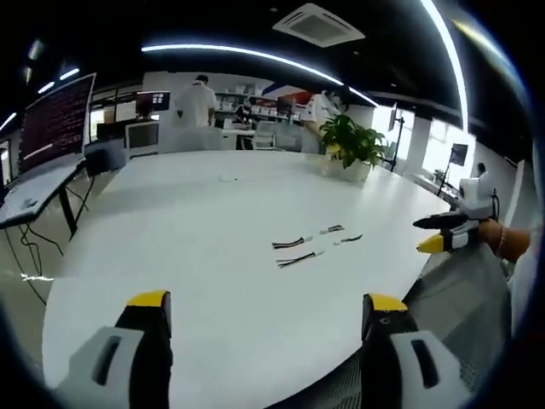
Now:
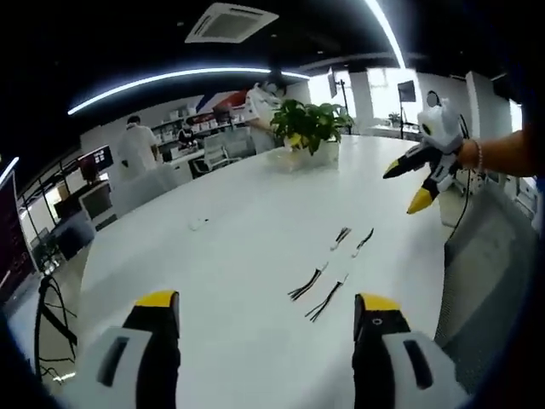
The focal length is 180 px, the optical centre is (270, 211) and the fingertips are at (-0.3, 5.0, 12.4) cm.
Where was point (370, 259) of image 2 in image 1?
[348, 252]
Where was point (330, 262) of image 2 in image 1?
[314, 238]
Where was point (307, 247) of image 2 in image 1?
[303, 223]
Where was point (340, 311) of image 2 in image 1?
[306, 271]
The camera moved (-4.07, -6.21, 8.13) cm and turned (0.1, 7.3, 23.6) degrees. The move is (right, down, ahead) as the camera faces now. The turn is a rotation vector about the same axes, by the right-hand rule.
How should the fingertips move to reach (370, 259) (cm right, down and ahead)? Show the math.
Match in image 1: (348, 252)
Lens distortion: too large to triangulate
Estimated depth ≈ 27.6 cm
Right of the camera ≈ 17.6 cm
Down from the camera ≈ 8.5 cm
Offset = (right, down, depth) - fingertips = (17.6, 8.5, 27.6) - (-0.3, 5.0, 12.4) = (17.9, 3.5, 15.2) cm
Between the fingers? no
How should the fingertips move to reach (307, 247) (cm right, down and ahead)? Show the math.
Match in image 1: (303, 223)
Lens distortion: small
With the camera's turn undone = (303, 223) rotated by (-0.1, -7.3, -23.6) degrees = (282, 214)
Disparity in y = 214 - 247 = -33 px
Pixels from centre = 214 - 211 = 3 px
Depth = (focal length * move down - pixels from centre * move ahead) / disparity = (180 * (-6.21) - 3 * 8.13) / (-33) = (-1117.8 - 24.39) / (-33) = -1142.19 / (-33) = 34.6 cm
Right of the camera ≈ 7.3 cm
Down from the camera ≈ 7.2 cm
Offset = (right, down, depth) - fingertips = (7.3, 7.2, 34.6) - (-0.3, 5.0, 12.4) = (7.6, 2.2, 22.2) cm
Between the fingers? no
